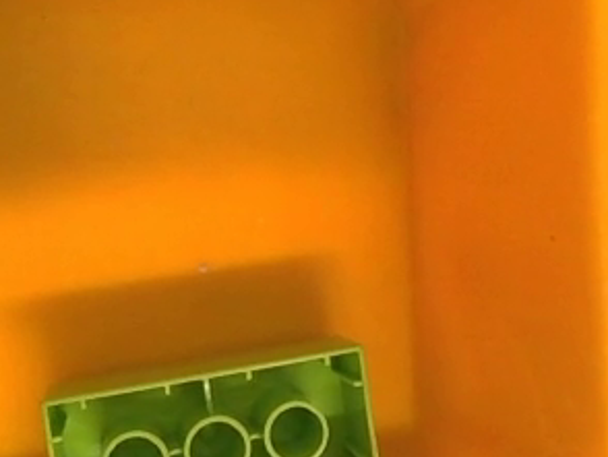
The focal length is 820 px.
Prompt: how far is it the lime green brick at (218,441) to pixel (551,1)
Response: About 10.2 centimeters.

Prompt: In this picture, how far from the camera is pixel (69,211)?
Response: About 17.6 centimeters.

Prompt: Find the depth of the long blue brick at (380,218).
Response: Long blue brick not found.

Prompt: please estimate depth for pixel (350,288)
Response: About 19.0 centimeters.

